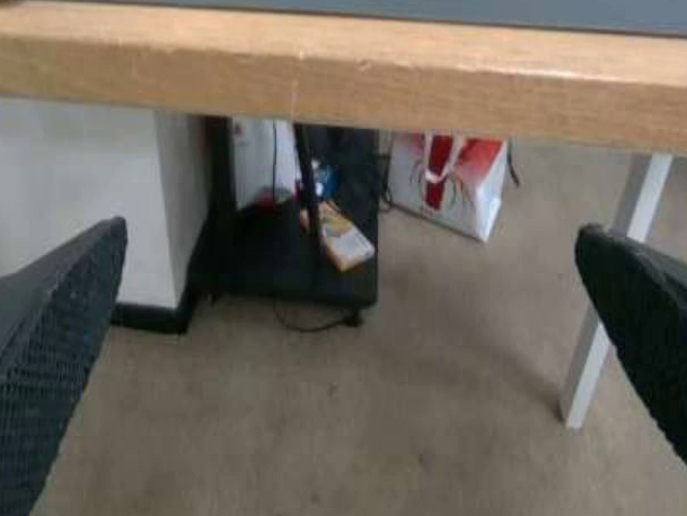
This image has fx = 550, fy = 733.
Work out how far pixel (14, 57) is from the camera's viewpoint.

211 millimetres, roughly.

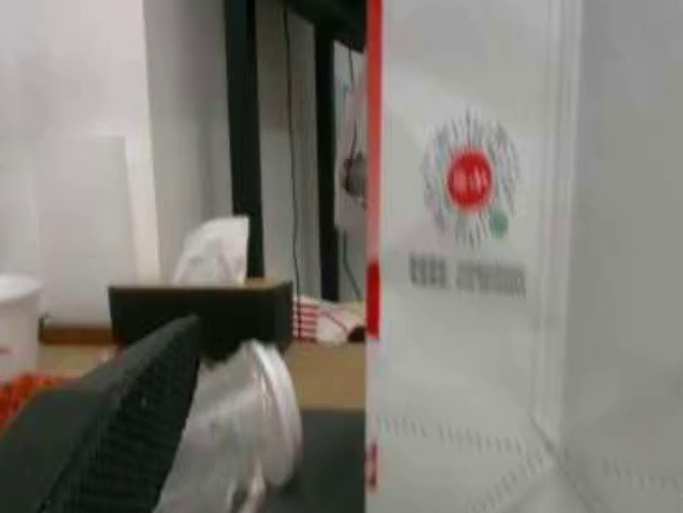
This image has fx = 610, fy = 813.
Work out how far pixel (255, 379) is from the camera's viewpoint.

454 millimetres, roughly.

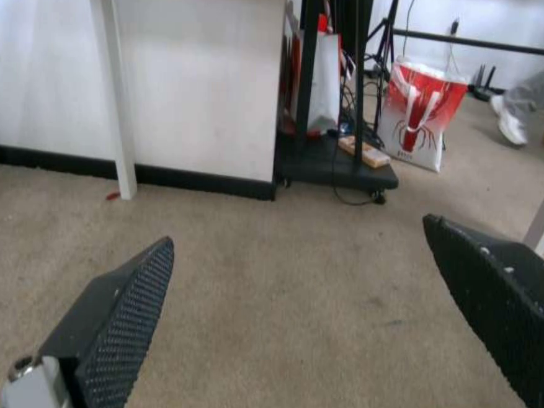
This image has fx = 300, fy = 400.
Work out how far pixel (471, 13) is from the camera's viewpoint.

2581 millimetres, roughly.

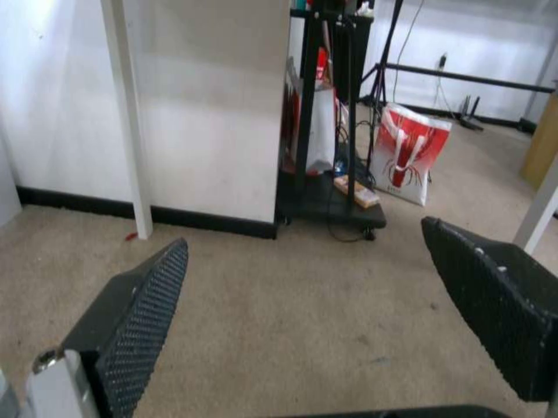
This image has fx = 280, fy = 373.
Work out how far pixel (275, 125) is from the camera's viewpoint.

865 millimetres, roughly.

